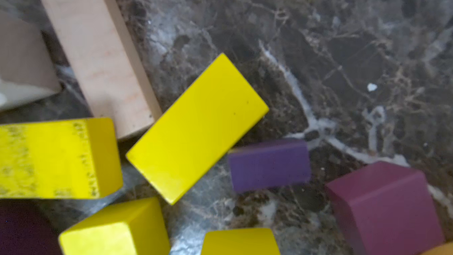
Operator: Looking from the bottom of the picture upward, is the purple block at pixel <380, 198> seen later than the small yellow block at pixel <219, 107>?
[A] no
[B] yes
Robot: [A]
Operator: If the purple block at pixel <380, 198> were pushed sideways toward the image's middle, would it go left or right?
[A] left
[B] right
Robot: [A]
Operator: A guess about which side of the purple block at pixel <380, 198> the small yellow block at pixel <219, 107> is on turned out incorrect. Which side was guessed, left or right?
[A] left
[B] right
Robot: [B]
